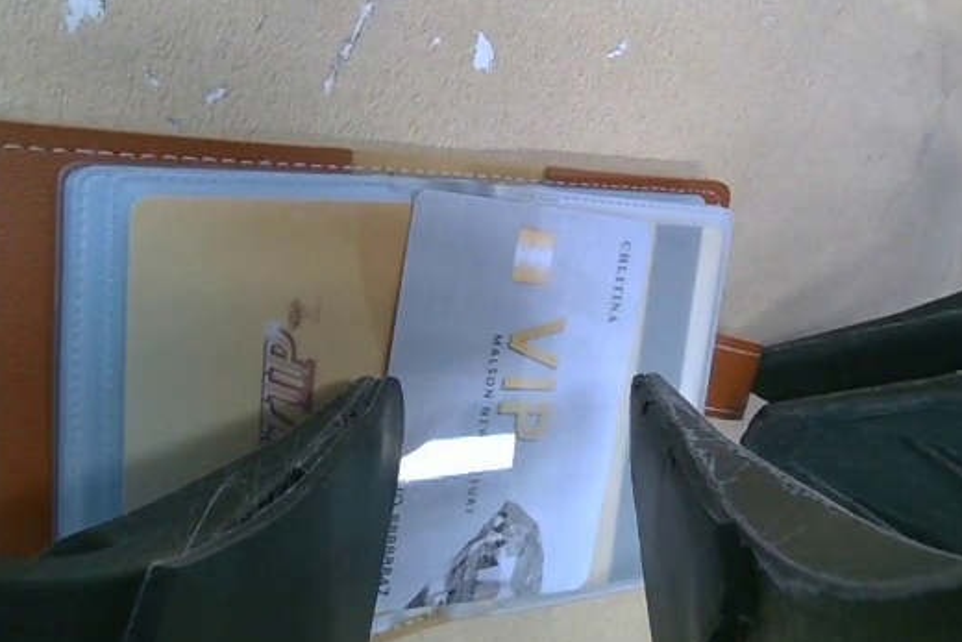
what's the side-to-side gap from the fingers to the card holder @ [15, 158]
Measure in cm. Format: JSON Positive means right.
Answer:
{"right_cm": -7.0}
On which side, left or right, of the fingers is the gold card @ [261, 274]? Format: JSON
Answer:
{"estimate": "left"}
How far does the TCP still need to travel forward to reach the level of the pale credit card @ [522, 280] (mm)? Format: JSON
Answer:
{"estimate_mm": 25}
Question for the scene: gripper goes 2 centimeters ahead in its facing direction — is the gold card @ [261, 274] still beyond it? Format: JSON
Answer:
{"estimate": false}
